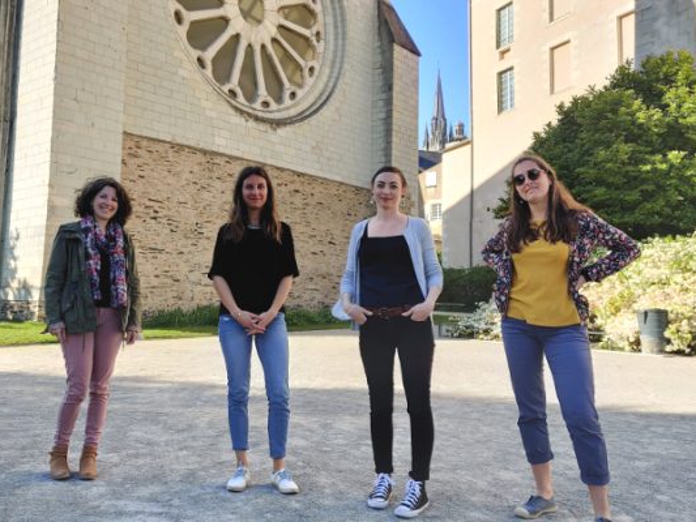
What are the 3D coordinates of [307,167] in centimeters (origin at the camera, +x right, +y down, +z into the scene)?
(-129, -296, 1833)

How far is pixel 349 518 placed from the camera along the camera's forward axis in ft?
8.12

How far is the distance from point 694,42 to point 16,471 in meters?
24.0

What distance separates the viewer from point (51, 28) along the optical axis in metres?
12.7

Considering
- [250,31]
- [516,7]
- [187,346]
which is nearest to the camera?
[187,346]

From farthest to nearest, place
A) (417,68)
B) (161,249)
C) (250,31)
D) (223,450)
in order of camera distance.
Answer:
1. (417,68)
2. (250,31)
3. (161,249)
4. (223,450)

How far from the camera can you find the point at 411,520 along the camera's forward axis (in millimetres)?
2483

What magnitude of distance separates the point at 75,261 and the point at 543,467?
2544mm

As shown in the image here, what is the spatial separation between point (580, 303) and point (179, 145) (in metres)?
13.9

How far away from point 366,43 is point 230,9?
17.4 feet

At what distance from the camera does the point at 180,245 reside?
14.9m

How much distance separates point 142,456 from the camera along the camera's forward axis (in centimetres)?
331

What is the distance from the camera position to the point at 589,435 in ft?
8.08

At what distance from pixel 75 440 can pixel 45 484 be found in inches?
36.2

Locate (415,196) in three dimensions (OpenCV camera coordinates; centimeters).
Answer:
(250, -239, 2160)

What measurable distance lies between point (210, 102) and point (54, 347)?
8.96 meters

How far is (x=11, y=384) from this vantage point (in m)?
5.65

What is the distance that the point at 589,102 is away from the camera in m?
20.3

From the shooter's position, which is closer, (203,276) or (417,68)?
(203,276)

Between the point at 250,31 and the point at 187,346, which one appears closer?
the point at 187,346

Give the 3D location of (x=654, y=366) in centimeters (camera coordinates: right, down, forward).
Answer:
(430, 148, 837)

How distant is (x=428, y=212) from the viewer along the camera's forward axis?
160 ft

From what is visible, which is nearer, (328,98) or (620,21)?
(328,98)
